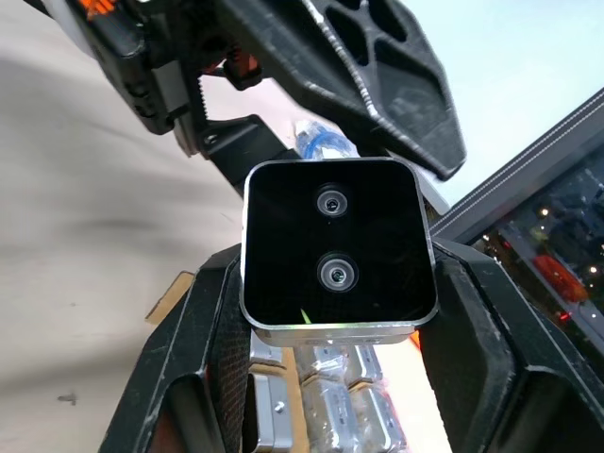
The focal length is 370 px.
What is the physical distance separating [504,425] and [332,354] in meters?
0.200

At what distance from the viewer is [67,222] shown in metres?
0.232

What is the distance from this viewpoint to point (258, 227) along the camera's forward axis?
0.088m

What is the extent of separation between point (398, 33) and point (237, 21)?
33 millimetres

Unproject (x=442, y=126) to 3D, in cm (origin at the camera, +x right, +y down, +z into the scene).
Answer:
(2.9, -2.0, 7.5)

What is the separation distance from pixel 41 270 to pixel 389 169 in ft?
0.669

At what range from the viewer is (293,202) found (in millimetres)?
91

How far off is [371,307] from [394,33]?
59mm

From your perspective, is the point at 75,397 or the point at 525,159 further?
the point at 525,159

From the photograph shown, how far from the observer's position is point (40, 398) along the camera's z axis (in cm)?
17.0

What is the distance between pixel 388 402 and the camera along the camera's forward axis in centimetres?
25.4

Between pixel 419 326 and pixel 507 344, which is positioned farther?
pixel 419 326

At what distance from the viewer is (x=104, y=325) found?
20.9cm

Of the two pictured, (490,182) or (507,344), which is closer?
(507,344)

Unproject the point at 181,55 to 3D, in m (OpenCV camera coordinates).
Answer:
(-0.033, -0.047, 0.104)

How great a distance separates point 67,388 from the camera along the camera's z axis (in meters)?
0.179

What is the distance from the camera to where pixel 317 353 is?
9.76 inches

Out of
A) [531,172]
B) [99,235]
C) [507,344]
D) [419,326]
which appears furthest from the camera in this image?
[531,172]

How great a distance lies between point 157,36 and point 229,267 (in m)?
0.066

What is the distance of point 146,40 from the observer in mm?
99

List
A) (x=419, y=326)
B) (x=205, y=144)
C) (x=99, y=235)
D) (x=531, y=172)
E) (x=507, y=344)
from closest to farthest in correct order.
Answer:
(x=507, y=344) → (x=419, y=326) → (x=205, y=144) → (x=99, y=235) → (x=531, y=172)

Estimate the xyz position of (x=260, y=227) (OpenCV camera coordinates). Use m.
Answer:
(-0.009, 0.001, 0.088)
